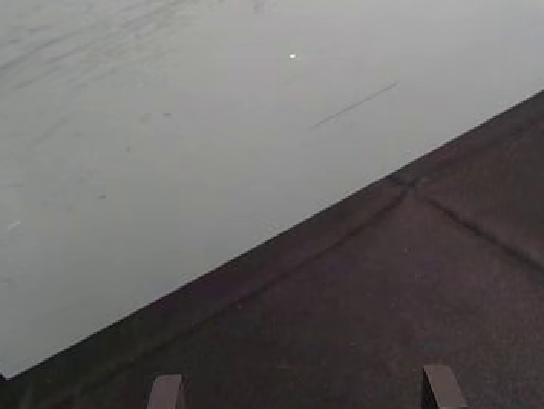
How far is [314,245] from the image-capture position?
0.55m

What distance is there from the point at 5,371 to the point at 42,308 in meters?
0.09

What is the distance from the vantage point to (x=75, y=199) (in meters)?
0.66

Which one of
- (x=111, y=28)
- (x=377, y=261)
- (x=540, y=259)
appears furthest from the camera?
(x=111, y=28)

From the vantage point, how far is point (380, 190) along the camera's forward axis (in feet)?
1.93

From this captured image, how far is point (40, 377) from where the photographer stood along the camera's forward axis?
1.817ft

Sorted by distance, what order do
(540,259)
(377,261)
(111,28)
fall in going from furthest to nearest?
(111,28), (377,261), (540,259)

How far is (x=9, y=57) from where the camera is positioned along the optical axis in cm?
61.1

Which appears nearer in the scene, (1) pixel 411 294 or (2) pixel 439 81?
(1) pixel 411 294

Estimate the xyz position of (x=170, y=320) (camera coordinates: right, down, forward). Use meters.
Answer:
(-0.088, 0.101, 0.543)

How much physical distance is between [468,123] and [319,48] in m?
0.21

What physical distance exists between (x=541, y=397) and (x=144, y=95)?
47.5cm

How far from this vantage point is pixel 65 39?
61.2 cm

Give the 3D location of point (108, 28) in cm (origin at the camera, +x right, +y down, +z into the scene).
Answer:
(-16.7, -18.1, 61.3)

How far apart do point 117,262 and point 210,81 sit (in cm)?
22.8

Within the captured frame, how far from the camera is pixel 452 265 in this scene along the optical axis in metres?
0.45

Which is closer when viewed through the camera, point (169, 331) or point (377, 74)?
point (169, 331)

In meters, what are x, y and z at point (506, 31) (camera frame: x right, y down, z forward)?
(0.277, -0.205, 0.700)

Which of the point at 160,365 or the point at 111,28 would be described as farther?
the point at 111,28

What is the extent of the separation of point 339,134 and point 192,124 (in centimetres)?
16.6

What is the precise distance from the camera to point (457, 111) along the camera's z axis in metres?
0.71

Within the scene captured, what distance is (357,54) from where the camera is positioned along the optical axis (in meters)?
0.66

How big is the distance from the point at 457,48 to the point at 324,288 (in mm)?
363
